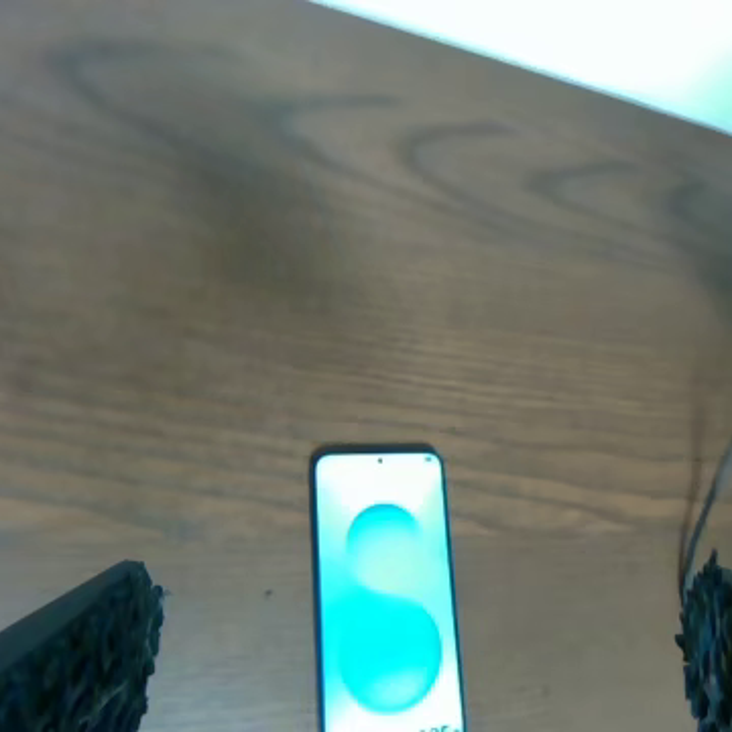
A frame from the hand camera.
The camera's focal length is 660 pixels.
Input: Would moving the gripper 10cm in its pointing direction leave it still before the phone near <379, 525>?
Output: yes
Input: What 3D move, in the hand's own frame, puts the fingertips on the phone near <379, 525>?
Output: left by 25mm, down by 157mm and forward by 206mm
